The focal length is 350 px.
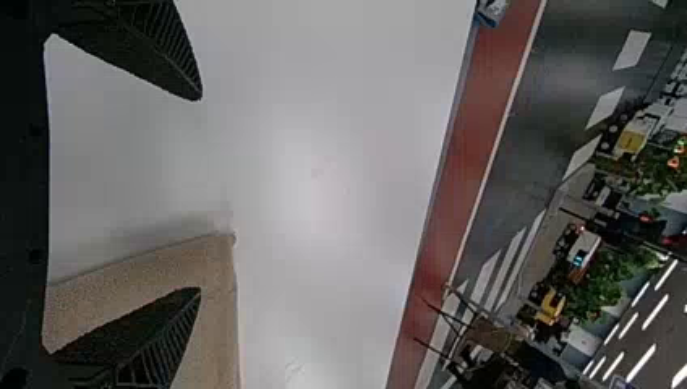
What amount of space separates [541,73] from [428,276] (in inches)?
82.67

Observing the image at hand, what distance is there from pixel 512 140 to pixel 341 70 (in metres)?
3.411

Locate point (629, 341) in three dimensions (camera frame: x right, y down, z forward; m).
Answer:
(6.915, 3.589, 8.406)

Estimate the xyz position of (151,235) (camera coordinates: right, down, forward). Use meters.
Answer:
(-0.154, 0.034, 0.279)

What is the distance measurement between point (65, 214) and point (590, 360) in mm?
11508

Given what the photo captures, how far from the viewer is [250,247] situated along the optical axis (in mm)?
362

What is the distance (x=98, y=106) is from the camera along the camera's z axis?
0.715 feet

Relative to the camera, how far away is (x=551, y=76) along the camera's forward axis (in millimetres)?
3358

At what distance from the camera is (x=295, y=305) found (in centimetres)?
46.7

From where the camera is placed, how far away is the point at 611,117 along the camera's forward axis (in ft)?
22.743

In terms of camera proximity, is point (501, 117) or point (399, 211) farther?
point (501, 117)

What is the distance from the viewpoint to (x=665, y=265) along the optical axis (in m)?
8.366

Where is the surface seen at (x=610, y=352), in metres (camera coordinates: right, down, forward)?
(6.602, 3.958, 8.607)

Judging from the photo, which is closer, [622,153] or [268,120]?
[268,120]

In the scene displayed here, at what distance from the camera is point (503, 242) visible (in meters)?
4.726

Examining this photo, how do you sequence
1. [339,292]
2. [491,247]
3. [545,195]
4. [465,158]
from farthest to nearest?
[545,195], [491,247], [465,158], [339,292]

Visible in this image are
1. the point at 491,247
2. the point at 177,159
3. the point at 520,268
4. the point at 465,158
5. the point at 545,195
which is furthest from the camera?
the point at 520,268

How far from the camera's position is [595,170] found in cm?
722.5

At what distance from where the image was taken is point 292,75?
1.018ft

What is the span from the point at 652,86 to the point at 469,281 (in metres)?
7.660

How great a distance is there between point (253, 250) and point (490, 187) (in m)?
3.414

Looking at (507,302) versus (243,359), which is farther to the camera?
(507,302)

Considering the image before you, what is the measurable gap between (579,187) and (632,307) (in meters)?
4.207
